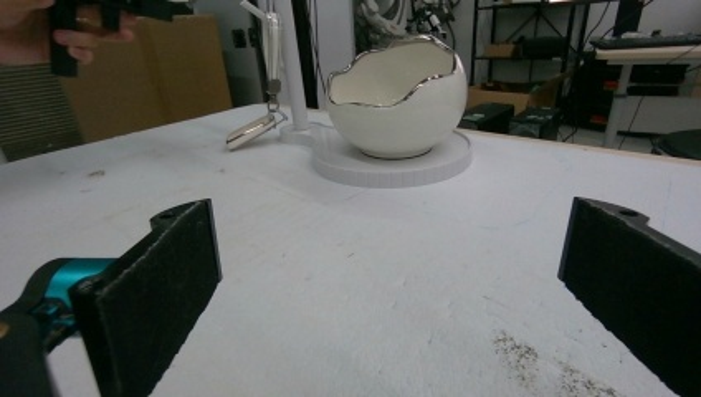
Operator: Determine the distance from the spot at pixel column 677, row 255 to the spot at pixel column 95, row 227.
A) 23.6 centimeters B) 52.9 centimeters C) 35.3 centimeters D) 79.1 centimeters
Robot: C
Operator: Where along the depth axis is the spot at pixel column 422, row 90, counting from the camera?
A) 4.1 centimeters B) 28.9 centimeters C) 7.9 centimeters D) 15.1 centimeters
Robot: B
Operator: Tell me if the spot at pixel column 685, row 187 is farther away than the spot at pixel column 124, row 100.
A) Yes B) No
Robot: B
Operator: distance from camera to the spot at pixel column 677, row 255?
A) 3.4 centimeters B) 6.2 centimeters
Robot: B
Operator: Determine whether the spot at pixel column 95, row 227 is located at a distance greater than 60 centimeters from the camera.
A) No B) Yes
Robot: A
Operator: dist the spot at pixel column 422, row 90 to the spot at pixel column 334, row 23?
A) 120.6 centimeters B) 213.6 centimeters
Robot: B
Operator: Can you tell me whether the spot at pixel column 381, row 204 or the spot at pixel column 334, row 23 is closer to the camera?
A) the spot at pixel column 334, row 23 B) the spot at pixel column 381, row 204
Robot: B
